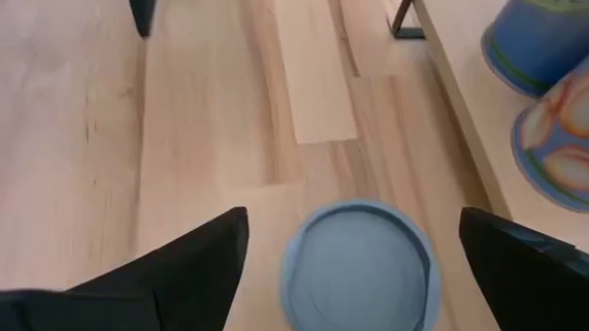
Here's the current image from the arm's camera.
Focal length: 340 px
The distance between the lens and the can at 567,9 is 6.1in.
To bring the tool in line with the can at 567,9, nudge it right.
